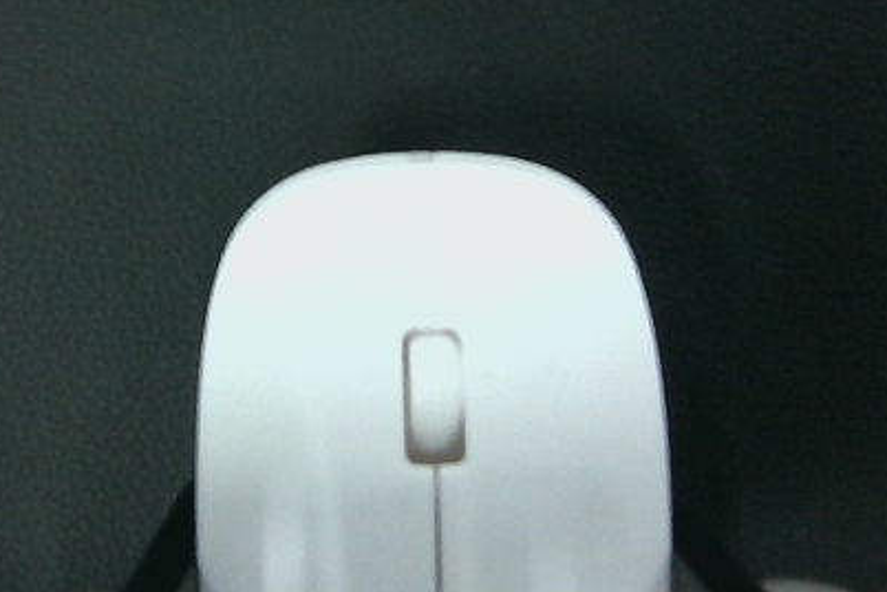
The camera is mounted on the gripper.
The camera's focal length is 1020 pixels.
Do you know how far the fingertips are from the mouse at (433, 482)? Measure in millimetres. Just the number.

39

